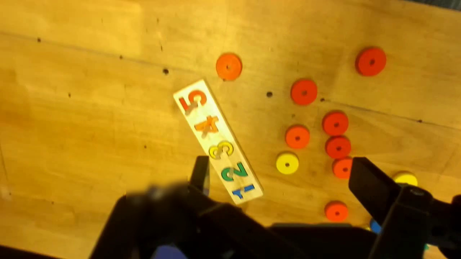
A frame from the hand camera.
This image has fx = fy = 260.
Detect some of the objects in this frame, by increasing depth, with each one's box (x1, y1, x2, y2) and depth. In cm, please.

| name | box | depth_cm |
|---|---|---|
| orange wooden disc | [355, 47, 386, 76] | 35.6 |
| orange wooden disc | [216, 53, 242, 81] | 38.0 |
| orange wooden disc | [291, 79, 317, 105] | 38.2 |
| orange wooden disc | [322, 112, 349, 136] | 39.2 |
| wooden number board | [174, 80, 263, 204] | 40.6 |
| orange wooden disc | [285, 125, 310, 149] | 40.8 |
| orange wooden disc | [326, 136, 351, 159] | 40.8 |
| yellow wooden disc | [276, 152, 299, 174] | 42.8 |
| orange wooden disc | [325, 201, 348, 222] | 44.9 |

